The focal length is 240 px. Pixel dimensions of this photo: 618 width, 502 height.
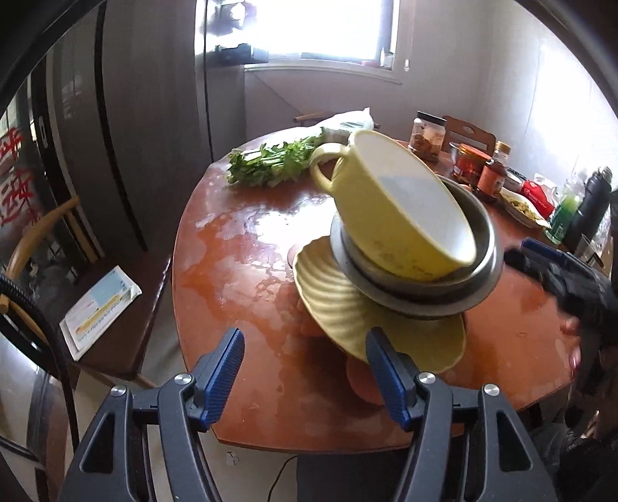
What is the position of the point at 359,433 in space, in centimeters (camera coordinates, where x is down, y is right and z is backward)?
(11.1, 3.6, -13.1)

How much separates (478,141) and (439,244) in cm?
154.7

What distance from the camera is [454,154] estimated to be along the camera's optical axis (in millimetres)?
557

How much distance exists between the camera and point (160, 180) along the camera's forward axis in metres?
0.820

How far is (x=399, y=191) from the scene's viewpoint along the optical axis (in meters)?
0.118

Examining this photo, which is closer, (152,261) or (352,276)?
(352,276)

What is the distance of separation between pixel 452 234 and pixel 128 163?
3.788 feet

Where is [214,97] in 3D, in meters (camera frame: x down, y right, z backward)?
(-0.693, -0.371, -0.711)

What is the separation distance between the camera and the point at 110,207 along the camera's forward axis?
0.893 metres

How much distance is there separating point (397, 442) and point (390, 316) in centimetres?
9.3

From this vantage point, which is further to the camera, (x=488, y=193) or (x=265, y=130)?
(x=265, y=130)

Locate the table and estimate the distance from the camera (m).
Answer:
(232, 247), 0.251 m

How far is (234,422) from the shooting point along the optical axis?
13.1cm

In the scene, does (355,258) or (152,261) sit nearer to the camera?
(355,258)

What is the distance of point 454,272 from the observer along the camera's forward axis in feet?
0.379

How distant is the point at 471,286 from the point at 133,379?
26.47 inches

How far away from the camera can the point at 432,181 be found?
14.3cm

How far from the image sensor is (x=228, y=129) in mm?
946
